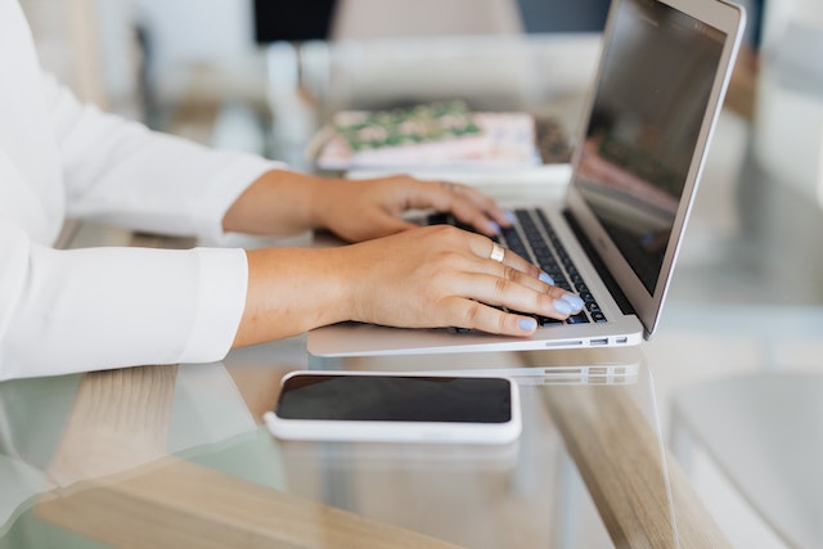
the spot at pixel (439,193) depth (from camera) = 1.09 meters
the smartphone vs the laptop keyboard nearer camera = the smartphone
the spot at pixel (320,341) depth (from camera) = 0.90 meters
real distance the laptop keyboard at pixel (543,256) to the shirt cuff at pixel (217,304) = 0.26 meters
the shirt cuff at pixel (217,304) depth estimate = 0.88 meters
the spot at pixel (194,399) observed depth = 0.86 meters
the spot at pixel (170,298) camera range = 0.87 meters
